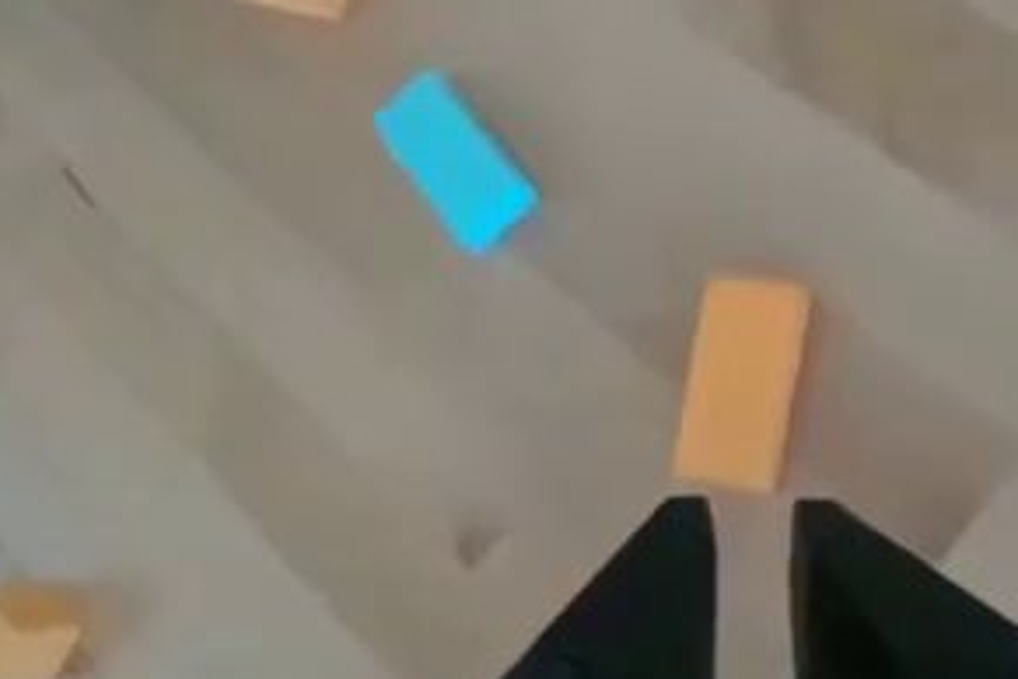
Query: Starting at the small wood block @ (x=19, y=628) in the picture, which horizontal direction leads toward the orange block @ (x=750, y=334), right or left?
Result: right
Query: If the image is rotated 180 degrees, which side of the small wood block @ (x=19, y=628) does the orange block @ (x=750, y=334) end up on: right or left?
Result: left
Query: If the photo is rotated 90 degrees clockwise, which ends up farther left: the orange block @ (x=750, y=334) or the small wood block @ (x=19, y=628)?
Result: the small wood block
